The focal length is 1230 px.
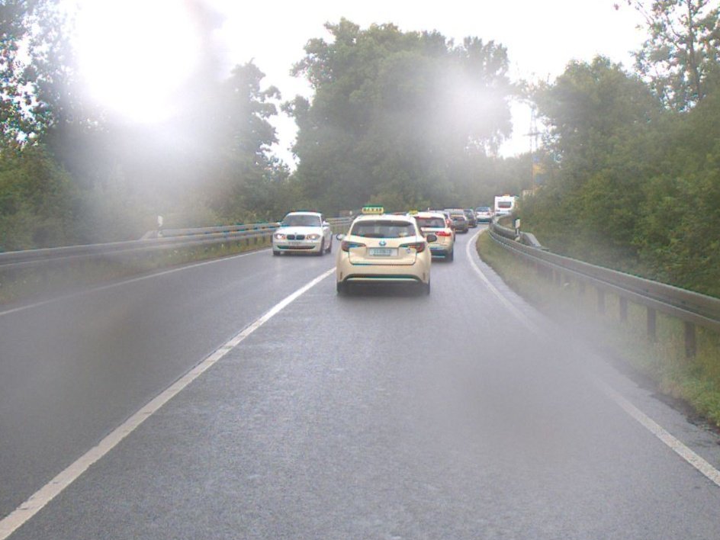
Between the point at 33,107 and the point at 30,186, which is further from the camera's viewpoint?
the point at 33,107

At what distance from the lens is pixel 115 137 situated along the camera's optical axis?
157 feet

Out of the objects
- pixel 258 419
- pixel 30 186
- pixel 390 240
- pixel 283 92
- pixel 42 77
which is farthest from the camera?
pixel 283 92

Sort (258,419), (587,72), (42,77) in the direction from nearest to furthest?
1. (258,419)
2. (42,77)
3. (587,72)

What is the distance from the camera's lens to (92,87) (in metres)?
47.5

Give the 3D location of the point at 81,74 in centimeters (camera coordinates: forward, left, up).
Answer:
(4766, 1071, 720)

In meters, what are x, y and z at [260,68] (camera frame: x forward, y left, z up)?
(61.12, 4.95, 9.56)

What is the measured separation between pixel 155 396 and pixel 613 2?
30.2 meters

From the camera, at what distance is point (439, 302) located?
21048 millimetres

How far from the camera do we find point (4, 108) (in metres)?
44.9

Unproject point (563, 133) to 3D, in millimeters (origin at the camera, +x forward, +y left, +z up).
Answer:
(54623, -9096, 5823)

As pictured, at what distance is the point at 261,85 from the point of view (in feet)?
198

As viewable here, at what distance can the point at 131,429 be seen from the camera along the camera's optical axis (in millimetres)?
8756

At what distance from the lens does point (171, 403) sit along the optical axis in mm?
10043

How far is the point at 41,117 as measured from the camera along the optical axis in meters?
53.1

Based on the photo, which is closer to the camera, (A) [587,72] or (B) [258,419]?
(B) [258,419]

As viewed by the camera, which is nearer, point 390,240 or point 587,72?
point 390,240

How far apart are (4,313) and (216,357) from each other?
652 cm

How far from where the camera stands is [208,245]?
4215 centimetres

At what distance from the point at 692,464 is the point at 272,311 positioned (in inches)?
464

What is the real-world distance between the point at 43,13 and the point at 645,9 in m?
21.3

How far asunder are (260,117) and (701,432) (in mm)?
51888

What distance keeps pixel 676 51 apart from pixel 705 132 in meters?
15.4
